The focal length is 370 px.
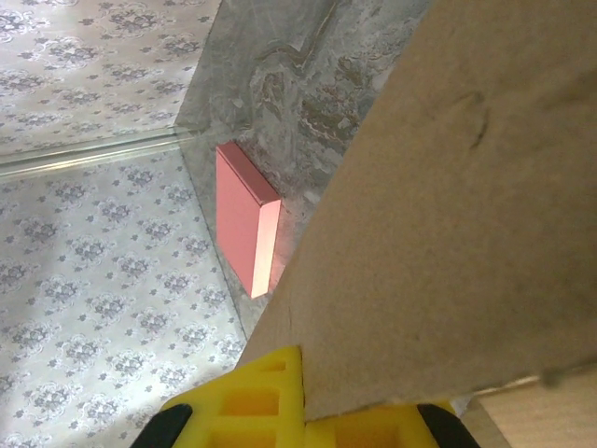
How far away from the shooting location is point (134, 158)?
75.2cm

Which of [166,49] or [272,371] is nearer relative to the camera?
[272,371]

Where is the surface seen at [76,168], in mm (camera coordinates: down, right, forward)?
(-109, -433, 701)

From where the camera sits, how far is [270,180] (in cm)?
45.4

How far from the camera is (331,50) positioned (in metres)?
0.292

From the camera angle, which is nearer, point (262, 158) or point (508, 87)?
point (508, 87)

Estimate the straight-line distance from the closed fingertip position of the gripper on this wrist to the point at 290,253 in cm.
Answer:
37.4

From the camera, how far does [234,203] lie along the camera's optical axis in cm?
50.3

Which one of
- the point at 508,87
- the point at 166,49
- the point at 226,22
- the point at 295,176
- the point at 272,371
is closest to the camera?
the point at 508,87

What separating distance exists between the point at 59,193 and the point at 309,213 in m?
0.546

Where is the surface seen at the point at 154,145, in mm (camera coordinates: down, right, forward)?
(-165, -303, 757)

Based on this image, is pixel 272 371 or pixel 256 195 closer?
pixel 272 371

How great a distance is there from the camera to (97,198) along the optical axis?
0.710m

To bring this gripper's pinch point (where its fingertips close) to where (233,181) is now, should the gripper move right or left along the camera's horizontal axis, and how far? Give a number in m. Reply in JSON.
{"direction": "left", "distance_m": 0.088}

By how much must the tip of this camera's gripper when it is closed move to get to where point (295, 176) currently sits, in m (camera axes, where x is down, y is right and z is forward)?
(-0.088, -0.006, 0.307)

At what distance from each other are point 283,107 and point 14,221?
22.49 inches

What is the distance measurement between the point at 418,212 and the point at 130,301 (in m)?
0.752

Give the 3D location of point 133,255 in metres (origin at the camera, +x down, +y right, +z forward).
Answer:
(0.062, -0.332, 0.725)

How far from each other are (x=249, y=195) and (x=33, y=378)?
530 millimetres

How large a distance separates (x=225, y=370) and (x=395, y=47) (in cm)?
71.9

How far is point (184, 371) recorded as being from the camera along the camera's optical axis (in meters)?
0.736

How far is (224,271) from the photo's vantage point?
76.6cm

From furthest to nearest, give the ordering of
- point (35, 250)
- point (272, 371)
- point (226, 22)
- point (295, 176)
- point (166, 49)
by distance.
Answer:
point (35, 250) > point (166, 49) > point (226, 22) > point (295, 176) > point (272, 371)

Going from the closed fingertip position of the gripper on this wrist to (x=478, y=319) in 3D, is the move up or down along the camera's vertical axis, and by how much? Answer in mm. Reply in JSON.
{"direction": "up", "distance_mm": 22}

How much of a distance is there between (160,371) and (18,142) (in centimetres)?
48.4

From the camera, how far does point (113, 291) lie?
69.9 cm

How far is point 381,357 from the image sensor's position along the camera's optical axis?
2.43 inches
